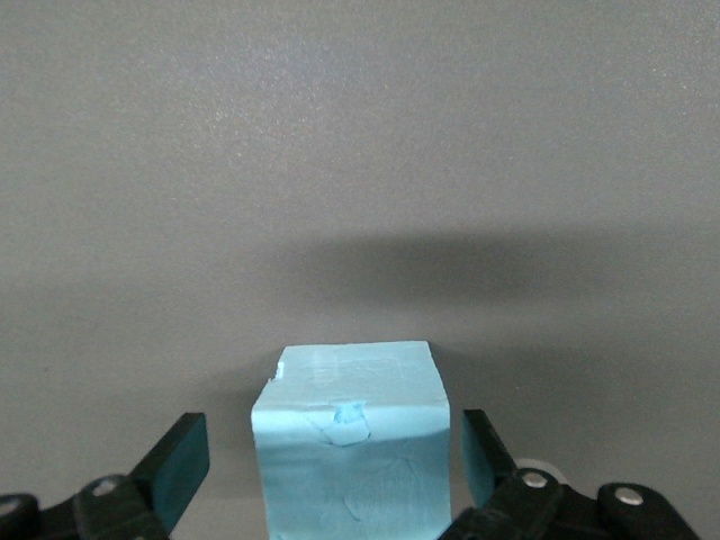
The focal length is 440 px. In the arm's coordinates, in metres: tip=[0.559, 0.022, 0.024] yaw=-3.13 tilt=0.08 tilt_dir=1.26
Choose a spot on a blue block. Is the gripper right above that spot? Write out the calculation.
Blue block: pixel (350, 449)
Where the gripper would land: (336, 439)
Offset right in the image ≈ 0.007 m
Offset up in the image ≈ 0.014 m (measured in the arm's xy plane; from this camera angle, the point appears below the landing spot)
Image right, in the arm's axes = (cos(yaw), sin(yaw)) = (cos(-3.13), sin(-3.13)) = (-1.000, -0.012)
Image up, in the arm's axes = (-sin(yaw), cos(yaw)) = (0.012, -1.000)
Move = offset right × image right + offset up × image up = 0.007 × (-1.000, -0.012) + 0.014 × (0.012, -1.000) = (-0.007, -0.014) m
Target = tip + move = (0.559, 0.022) + (-0.007, -0.014) = (0.552, 0.008) m
Distance to move = √((-0.007)² + (-0.014)²) = 0.016 m
Lined up (within 0.02 m)? 0.016 < 0.02, so yes
